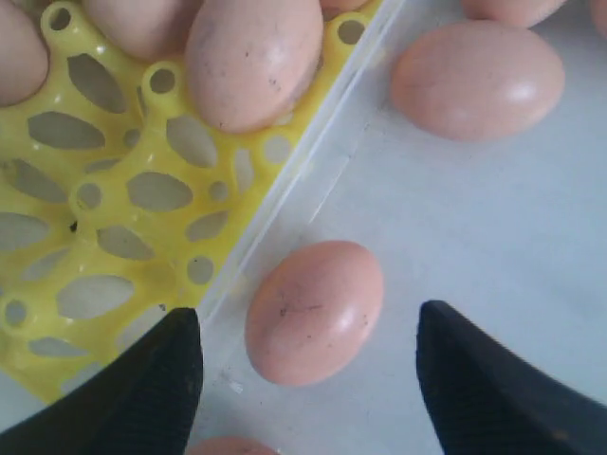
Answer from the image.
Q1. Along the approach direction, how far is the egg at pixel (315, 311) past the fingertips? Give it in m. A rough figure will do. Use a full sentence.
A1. Only counting the approach direction, the egg at pixel (315, 311) is forward of the fingertip plane by 0.03 meters.

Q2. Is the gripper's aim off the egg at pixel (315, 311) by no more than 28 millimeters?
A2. Yes

